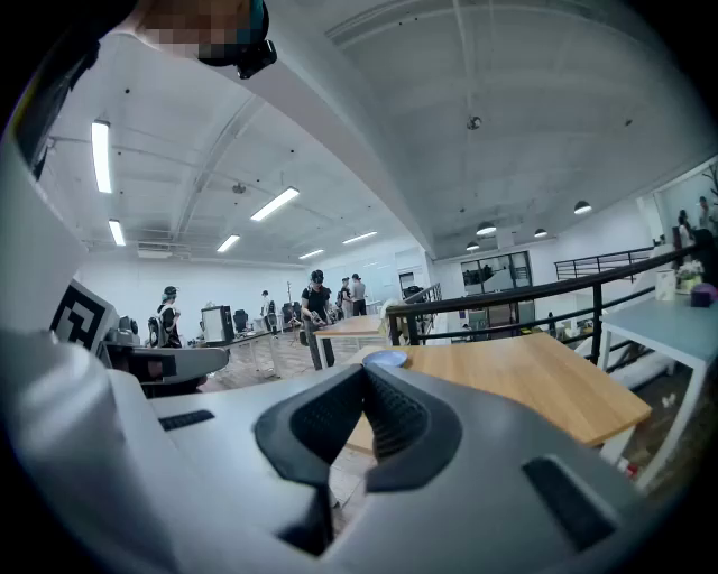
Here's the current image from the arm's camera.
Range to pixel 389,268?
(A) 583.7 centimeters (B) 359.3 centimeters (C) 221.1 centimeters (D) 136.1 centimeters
(A) 583.7 centimeters
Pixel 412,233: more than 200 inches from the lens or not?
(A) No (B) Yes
(A) No
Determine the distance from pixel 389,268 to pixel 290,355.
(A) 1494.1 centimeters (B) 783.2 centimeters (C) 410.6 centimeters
(C) 410.6 centimeters
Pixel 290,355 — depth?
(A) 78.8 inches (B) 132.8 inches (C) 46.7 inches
(B) 132.8 inches
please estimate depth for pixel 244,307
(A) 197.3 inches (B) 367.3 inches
(A) 197.3 inches
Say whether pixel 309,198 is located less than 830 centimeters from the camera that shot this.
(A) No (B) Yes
(B) Yes
